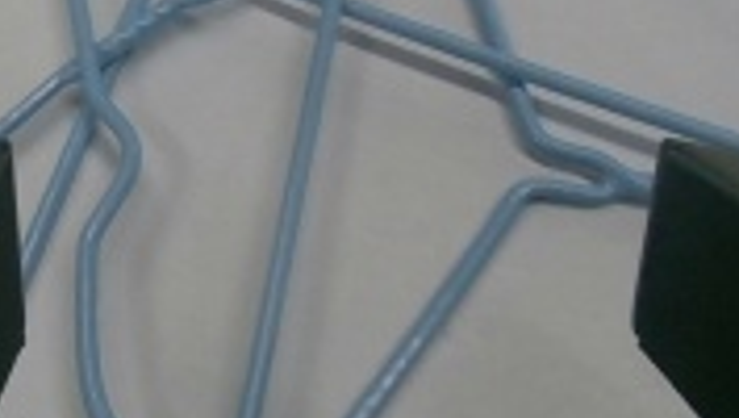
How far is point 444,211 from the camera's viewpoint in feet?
0.647

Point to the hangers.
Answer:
[302, 77]

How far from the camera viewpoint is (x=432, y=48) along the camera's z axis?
0.708ft

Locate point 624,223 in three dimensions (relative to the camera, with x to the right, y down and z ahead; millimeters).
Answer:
(52, 3, 197)

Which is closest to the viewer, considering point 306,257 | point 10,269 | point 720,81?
point 10,269

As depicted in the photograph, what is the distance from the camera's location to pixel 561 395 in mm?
180

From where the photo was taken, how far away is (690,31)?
22.0 cm

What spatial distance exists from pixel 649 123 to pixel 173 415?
12.0 cm

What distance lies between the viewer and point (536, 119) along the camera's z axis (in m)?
0.207

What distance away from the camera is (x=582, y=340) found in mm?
185

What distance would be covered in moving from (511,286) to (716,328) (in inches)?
3.72

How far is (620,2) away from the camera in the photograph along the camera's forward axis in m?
0.224

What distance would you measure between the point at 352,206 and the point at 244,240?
0.080 ft

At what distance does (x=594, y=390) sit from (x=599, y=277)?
0.023m

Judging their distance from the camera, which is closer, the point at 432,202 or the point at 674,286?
the point at 674,286

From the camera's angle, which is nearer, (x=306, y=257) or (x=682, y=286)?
(x=682, y=286)

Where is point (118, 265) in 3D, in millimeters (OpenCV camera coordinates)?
(-54, 12, 189)

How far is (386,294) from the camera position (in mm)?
188
